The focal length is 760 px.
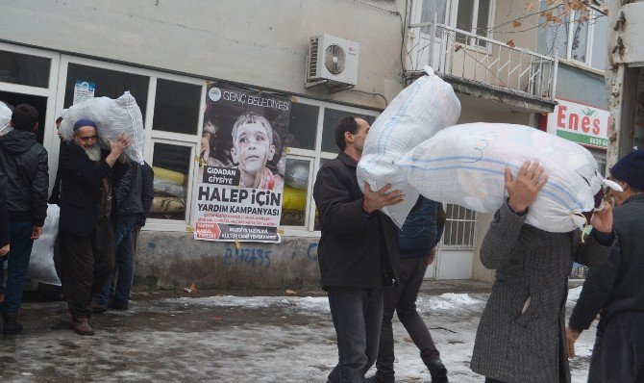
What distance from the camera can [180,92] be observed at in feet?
31.8

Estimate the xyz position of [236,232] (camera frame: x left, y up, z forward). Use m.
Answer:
(1.16, -0.56, 10.28)

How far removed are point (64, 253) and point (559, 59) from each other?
10.5 meters

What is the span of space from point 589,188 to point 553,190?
20 cm

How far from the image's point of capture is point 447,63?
12516 mm

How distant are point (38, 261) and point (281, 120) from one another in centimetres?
421

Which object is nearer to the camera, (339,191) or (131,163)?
(339,191)

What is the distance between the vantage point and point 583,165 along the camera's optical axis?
3346 mm

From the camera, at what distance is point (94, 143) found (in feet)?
21.8

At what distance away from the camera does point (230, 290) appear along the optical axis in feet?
33.6

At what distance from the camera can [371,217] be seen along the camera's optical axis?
4.51 m

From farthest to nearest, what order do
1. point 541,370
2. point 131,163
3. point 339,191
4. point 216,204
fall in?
point 216,204, point 131,163, point 339,191, point 541,370

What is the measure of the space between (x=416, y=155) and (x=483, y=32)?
35.2ft

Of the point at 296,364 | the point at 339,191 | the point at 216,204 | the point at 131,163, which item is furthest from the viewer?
the point at 216,204

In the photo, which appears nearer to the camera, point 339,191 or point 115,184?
point 339,191

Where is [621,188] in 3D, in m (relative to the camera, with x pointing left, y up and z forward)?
(-1.47, 0.02, 3.71)

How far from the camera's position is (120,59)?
29.6ft

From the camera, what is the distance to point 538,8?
13.9 meters

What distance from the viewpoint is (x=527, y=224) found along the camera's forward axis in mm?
3469

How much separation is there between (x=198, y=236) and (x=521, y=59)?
7.18m

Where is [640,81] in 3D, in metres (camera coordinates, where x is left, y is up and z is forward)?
(-2.18, 0.75, 5.17)

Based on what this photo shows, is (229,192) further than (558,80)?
No

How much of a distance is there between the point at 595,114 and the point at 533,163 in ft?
40.9
